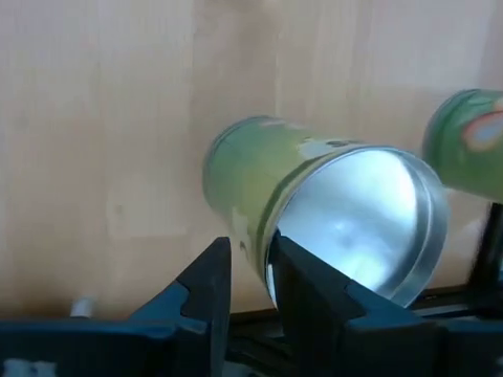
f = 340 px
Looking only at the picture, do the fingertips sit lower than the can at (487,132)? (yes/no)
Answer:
yes
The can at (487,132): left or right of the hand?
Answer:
right
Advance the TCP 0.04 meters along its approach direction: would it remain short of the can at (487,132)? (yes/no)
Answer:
yes
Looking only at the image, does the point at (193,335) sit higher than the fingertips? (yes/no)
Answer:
no
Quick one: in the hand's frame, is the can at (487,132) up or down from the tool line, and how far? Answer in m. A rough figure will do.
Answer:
up by 0.02 meters
